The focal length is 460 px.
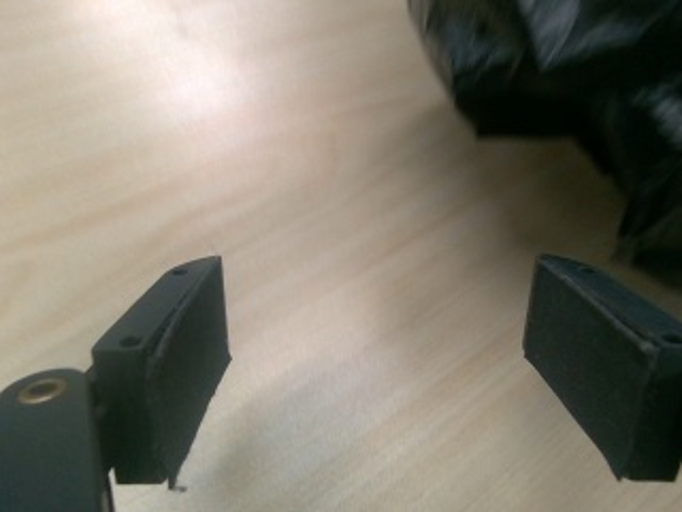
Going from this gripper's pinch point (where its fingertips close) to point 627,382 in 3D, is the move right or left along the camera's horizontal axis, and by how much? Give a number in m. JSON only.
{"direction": "right", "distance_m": 0.036}

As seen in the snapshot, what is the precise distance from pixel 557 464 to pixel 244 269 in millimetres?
123

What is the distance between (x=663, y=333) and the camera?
0.226ft

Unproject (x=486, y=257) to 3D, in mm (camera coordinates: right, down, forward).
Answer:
(59, 0, 187)

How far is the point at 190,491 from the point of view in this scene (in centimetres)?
13.0

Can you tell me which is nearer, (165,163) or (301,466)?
(301,466)

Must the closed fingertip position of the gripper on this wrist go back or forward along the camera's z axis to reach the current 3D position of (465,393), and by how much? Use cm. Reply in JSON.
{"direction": "forward", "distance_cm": 4.0}

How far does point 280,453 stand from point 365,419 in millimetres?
28

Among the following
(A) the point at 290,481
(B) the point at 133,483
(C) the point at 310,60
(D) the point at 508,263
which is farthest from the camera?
(C) the point at 310,60

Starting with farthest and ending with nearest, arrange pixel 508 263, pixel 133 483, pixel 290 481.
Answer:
pixel 508 263, pixel 290 481, pixel 133 483

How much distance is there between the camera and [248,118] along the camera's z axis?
219mm

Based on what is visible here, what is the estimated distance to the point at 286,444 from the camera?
14.0 centimetres

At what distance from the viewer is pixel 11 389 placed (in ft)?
0.205

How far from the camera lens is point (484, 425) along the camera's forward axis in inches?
5.85

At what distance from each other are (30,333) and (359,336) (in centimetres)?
10.9

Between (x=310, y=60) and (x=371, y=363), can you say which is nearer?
(x=371, y=363)

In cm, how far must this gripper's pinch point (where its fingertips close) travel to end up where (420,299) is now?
6.4

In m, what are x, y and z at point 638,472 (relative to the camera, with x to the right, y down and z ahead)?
(0.046, 0.033, 0.072)

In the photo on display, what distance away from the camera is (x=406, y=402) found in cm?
15.1

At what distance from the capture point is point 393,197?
20.0 cm

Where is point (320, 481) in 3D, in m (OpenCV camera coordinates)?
(-0.006, 0.066, 0.135)

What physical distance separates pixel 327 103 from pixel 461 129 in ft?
0.223

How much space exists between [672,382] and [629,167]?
3.56 inches

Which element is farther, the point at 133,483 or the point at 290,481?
the point at 290,481

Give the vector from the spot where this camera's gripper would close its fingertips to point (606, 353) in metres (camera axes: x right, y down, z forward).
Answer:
(0.036, 0.008, -0.037)

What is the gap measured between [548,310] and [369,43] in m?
0.218

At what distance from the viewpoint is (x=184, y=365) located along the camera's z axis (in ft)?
0.259
